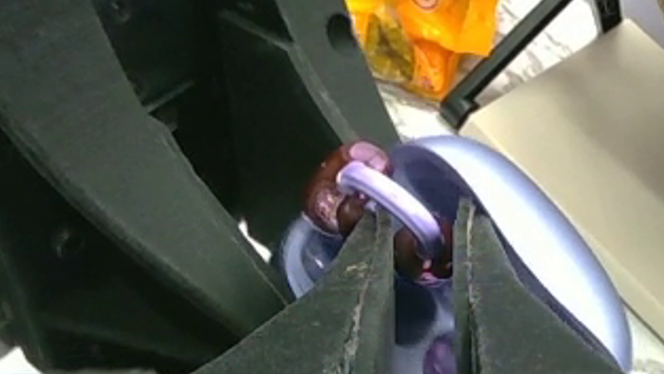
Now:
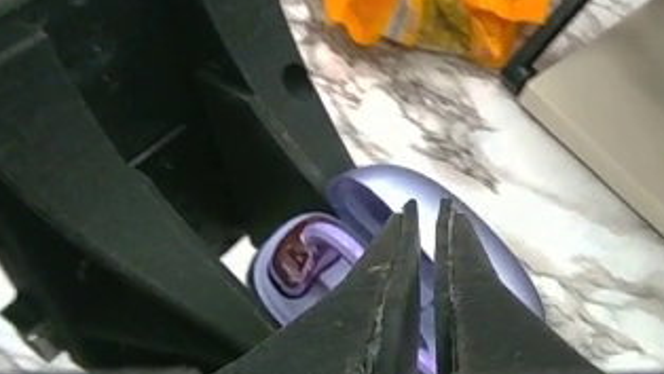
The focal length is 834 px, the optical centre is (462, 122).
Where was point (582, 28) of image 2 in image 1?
[523, 66]
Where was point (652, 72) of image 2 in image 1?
[592, 113]
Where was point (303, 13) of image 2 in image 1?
hidden
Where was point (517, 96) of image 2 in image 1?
[456, 129]
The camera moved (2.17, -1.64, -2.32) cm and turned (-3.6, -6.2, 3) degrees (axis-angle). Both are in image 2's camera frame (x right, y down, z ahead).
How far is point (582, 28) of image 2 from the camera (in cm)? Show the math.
In image 1: (523, 66)
Lens distortion: small
Without the rotation = (523, 66) rotated by (3.6, 6.2, -3) degrees = (611, 6)
Disparity in x = 611 - 582 = 29 px
Pixels from centre = 611 - 462 = 149 px
Depth = (focal length * move right - pixels from centre * move ahead) / disparity = (834 * 2.17 - 149 * (-2.32)) / 29 = (1809.78 - (-345.68)) / 29 = 2155.46 / 29 = 74.3 cm
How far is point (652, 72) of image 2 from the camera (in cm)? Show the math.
In image 1: (592, 113)
Lens distortion: small
Without the rotation = (592, 113) rotated by (3.6, 6.2, -3) degrees = (685, 50)
Disparity in x = 685 - 652 = 33 px
Pixels from centre = 685 - 462 = 223 px
Depth = (focal length * move right - pixels from centre * move ahead) / disparity = (834 * 2.17 - 223 * (-2.32)) / 33 = (1809.78 - (-517.36)) / 33 = 2327.14 / 33 = 70.5 cm
